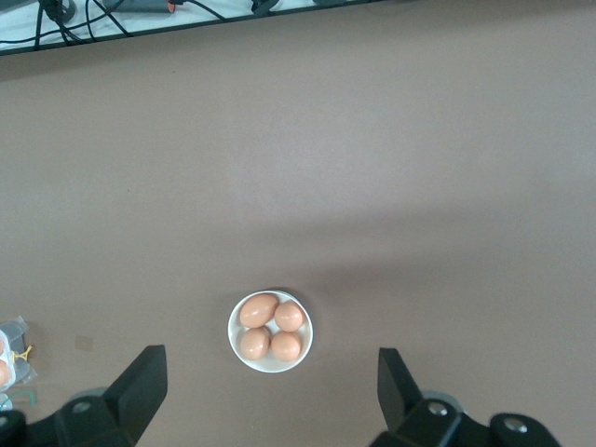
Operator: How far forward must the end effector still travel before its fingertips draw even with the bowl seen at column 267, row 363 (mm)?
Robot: The approach-axis offset between the TCP and the bowl is 333mm.
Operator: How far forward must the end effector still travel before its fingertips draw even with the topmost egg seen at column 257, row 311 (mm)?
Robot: The approach-axis offset between the TCP and the topmost egg seen at column 257, row 311 is 336mm.
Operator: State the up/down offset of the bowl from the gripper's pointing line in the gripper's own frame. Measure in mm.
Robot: To bring the jaws onto the bowl vertically in the wrist view, the gripper should travel 178mm down.
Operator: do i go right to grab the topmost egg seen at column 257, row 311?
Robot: Nope.
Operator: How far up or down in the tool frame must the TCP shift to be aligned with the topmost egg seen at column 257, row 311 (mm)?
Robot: The TCP, moving up or down in the gripper frame to center on the topmost egg seen at column 257, row 311, needs to go 102mm down.
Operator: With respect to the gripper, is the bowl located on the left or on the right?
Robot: To line up with the bowl, the gripper must shift left.
